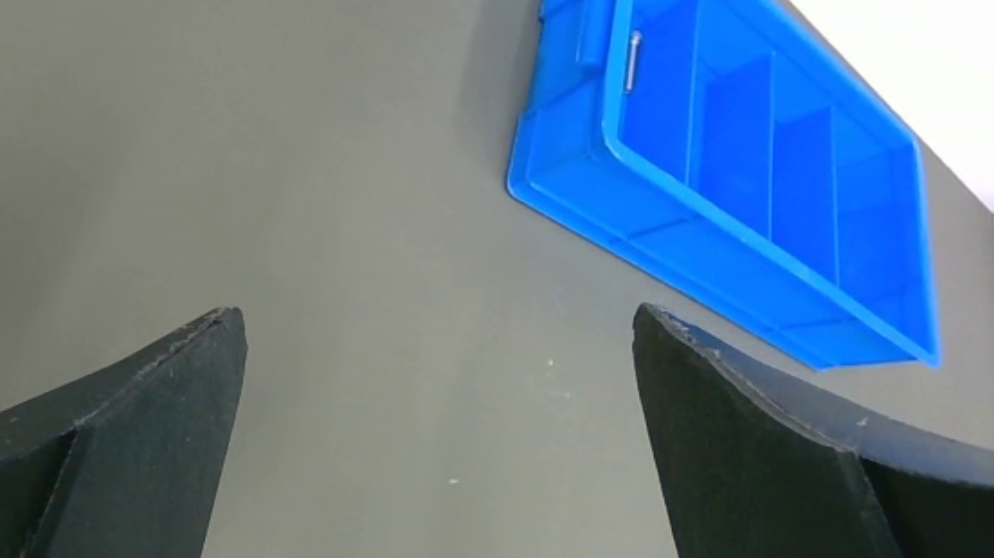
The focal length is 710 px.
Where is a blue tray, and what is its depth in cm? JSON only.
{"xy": [766, 216], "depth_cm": 47.6}
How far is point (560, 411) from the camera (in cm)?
39.2
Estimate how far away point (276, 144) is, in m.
0.334
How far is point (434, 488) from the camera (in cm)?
33.6
